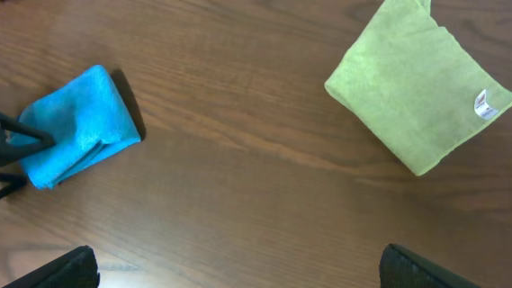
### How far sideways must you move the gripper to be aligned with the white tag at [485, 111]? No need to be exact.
Right: 0.32 m.

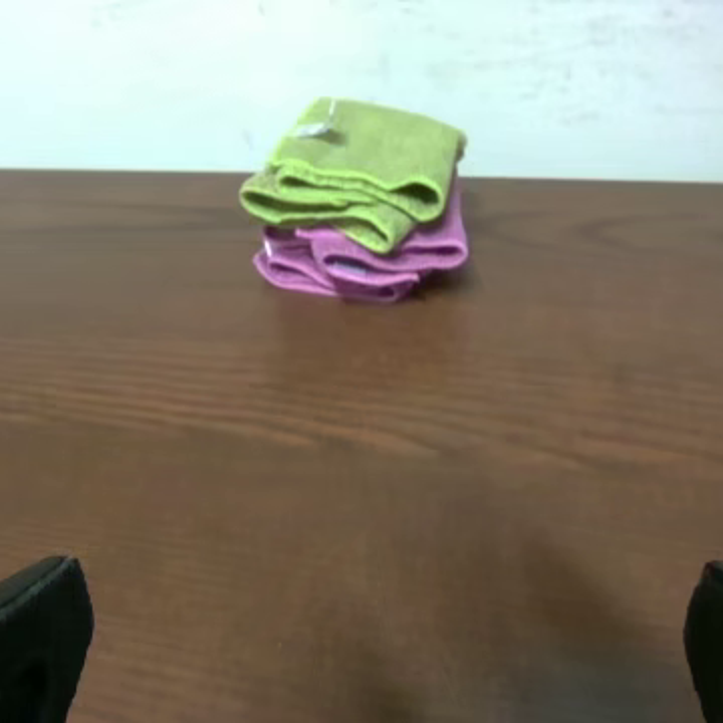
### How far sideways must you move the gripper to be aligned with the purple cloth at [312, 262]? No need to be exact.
Left: 0.05 m.

